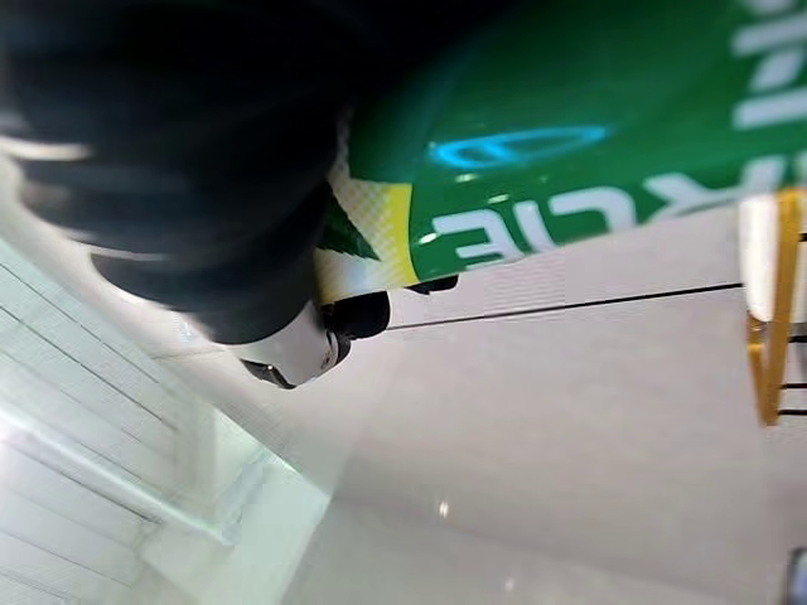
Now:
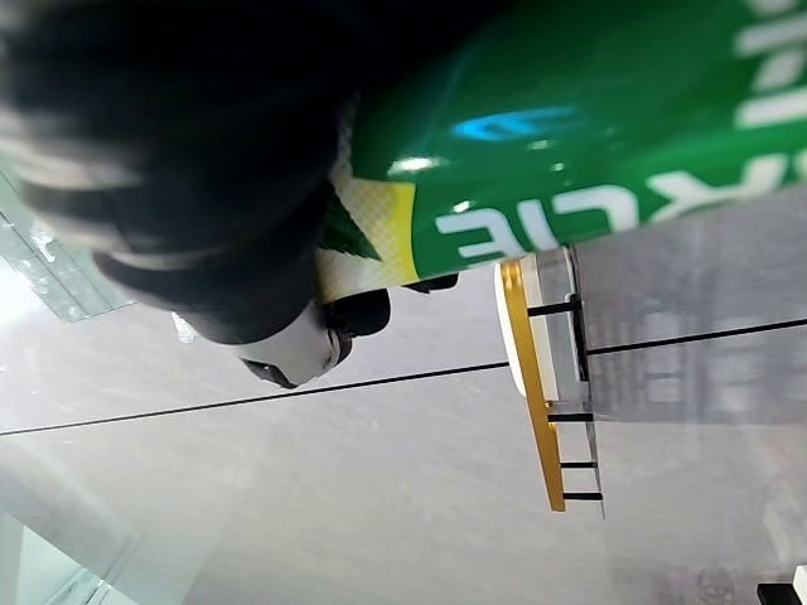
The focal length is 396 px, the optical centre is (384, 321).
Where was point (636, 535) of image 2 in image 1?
out of view
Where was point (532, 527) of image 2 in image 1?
[701, 442]
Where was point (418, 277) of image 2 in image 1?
on the gripper
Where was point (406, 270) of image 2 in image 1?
on the gripper
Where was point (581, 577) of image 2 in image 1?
[743, 490]
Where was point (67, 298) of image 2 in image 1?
hidden
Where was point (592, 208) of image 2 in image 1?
on the gripper
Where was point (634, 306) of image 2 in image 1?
out of view
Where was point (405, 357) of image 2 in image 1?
[598, 284]
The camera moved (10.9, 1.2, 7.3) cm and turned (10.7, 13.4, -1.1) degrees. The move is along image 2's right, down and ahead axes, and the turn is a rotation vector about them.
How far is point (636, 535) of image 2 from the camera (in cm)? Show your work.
In image 1: out of view, so can't triangulate
Depth by eye ≈ 51.9 cm
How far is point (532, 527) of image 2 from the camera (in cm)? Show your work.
In image 1: (701, 442)
Lens distortion: small
Corrected for the turn = (701, 442) rotated by (-10.7, -13.4, 1.1) degrees = (584, 509)
Parallax in x = 584 - 532 = 52 px
Pixels from centre = 584 - 384 = 200 px
Depth = (focal length * move right - pixels from centre * move ahead) / parallax = (396 * 10.9 - 200 * 7.3) / 52 = (4316.4 - 1460) / 52 = 2856.4 / 52 = 54.9 cm
